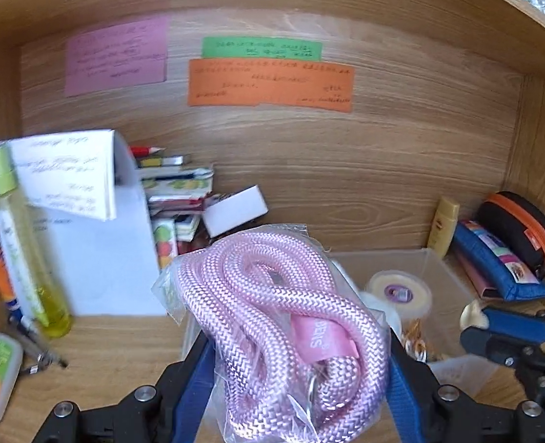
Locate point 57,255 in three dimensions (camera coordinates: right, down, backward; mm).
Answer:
(-244, 29, -274)

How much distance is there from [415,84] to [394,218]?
213 millimetres

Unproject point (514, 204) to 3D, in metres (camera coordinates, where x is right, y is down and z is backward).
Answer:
(0.368, -0.039, -0.352)

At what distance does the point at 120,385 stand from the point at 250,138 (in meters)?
0.321

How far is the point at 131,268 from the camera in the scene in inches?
11.51

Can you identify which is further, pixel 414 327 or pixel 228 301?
pixel 414 327

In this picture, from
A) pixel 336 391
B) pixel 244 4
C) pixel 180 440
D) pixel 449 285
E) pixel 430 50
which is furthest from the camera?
pixel 430 50

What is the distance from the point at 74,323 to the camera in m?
0.292

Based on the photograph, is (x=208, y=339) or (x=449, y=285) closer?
(x=208, y=339)

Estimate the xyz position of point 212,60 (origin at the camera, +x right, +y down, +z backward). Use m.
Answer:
(-0.076, -0.200, -0.330)

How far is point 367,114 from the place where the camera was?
379 millimetres

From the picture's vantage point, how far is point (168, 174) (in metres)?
0.313

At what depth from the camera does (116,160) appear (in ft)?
0.748

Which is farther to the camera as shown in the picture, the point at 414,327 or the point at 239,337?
the point at 414,327

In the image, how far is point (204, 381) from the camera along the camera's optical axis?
0.092 meters

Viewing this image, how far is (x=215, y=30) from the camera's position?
31.1cm

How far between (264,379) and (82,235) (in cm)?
27.2

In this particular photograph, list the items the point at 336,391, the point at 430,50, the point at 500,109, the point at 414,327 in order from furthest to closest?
1. the point at 500,109
2. the point at 430,50
3. the point at 414,327
4. the point at 336,391

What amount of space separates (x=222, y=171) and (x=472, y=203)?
426mm

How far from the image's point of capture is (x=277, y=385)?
8.5 cm

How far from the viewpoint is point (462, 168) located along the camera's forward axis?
42.3cm

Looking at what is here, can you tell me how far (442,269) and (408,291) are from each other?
60 millimetres

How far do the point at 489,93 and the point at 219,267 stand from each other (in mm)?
500
